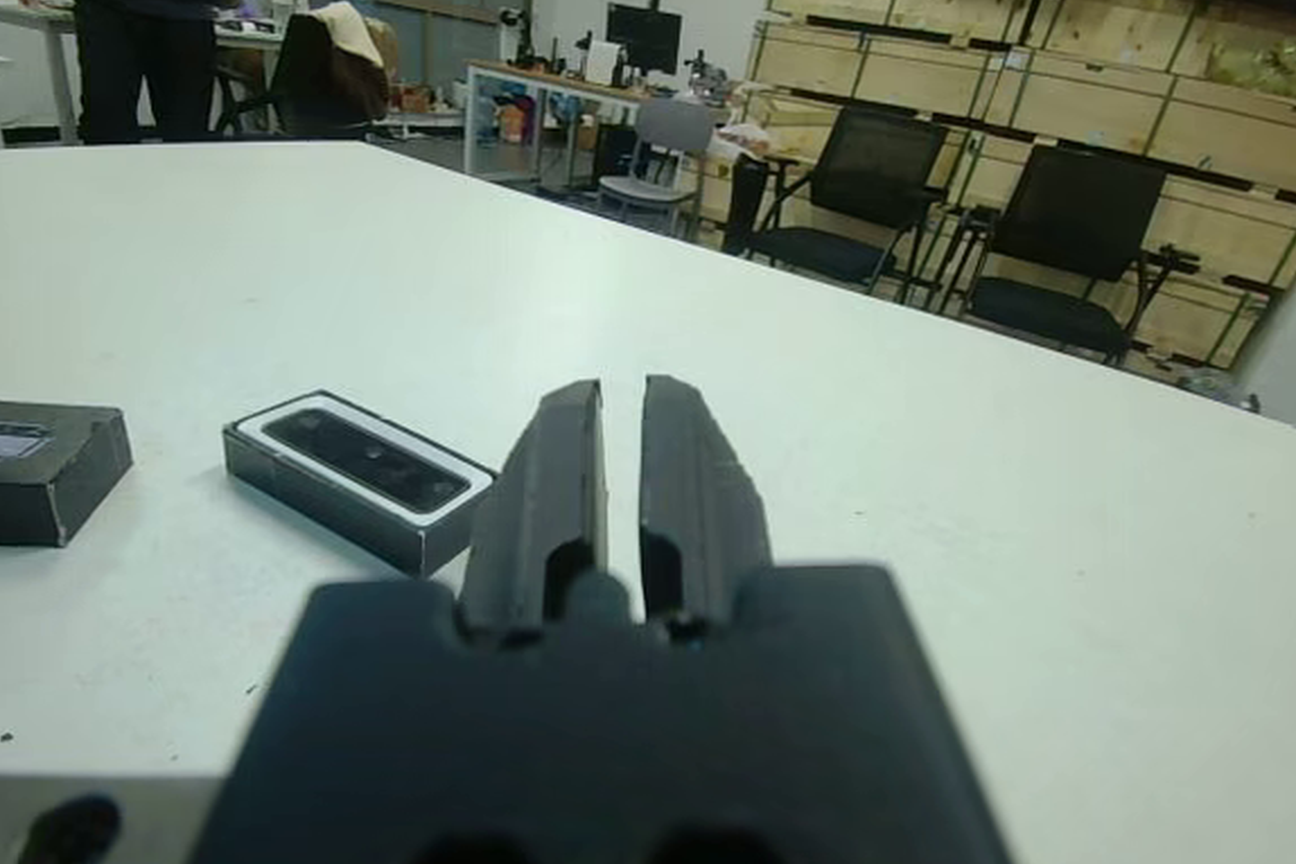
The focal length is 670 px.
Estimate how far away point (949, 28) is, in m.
2.56
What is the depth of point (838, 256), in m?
2.46
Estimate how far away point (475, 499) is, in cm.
25.1
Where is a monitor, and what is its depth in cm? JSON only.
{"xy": [649, 32], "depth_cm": 385.0}
